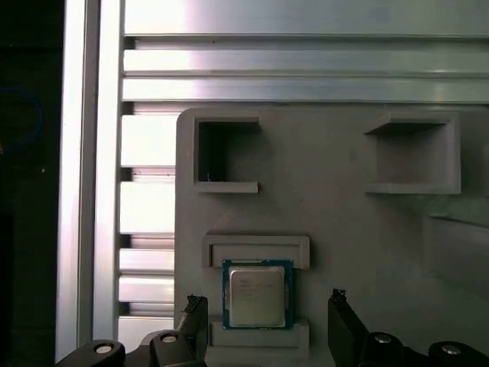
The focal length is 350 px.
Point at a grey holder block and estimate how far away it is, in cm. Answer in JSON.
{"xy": [417, 144], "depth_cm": 19.0}
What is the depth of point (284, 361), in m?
0.196
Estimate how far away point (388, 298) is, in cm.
19.6
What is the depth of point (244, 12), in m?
0.210
